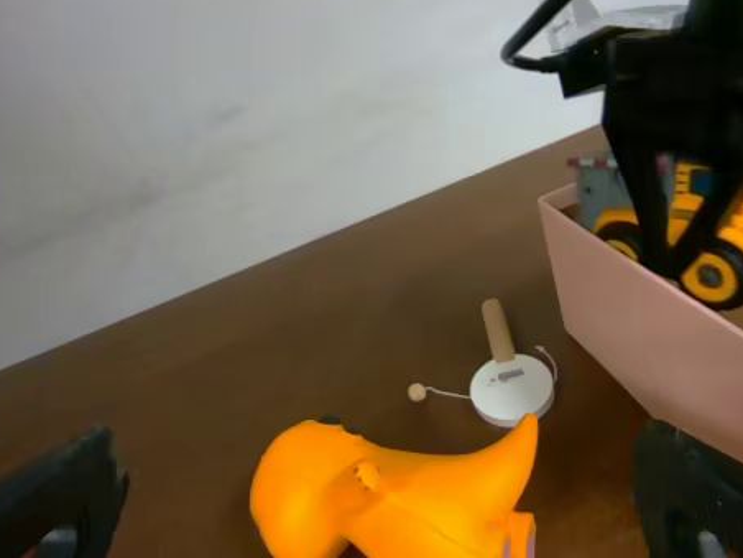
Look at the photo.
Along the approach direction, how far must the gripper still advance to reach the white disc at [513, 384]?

19 cm

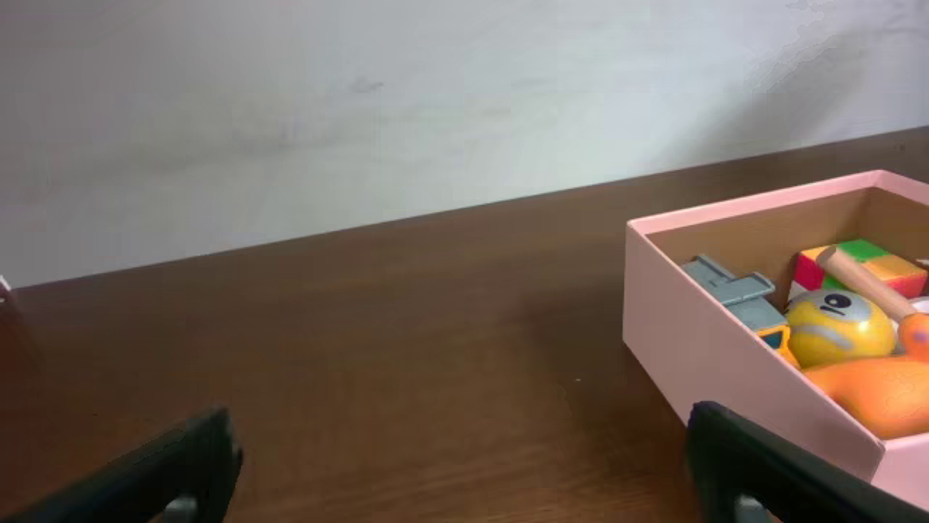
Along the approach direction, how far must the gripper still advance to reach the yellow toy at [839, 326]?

16 cm

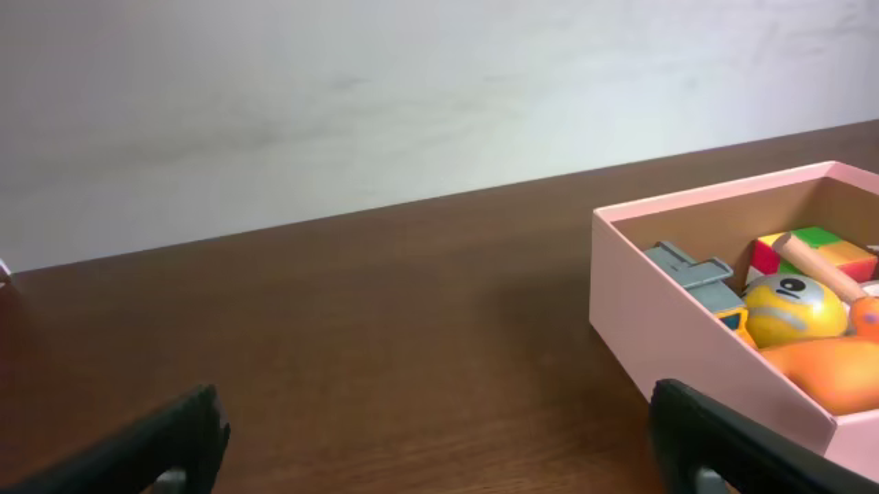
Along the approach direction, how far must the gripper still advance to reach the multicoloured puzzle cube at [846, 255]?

20 cm

